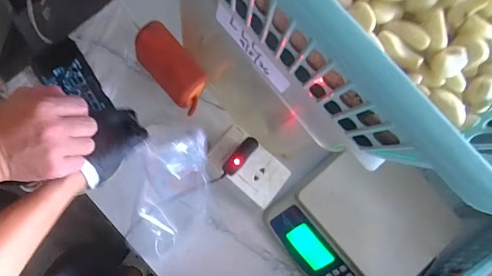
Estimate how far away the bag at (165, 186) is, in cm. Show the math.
Edge pixels: (179, 127), (155, 259)
Physical size ≈ 19.2 cm
Size in pixels = √((179 - 155)² + (259 - 127)²) = 134 px
Focal length ≈ 370 px
Depth = focal length × physical size / size in pixels = 370 × 19.2 / 134 = 53.0 cm
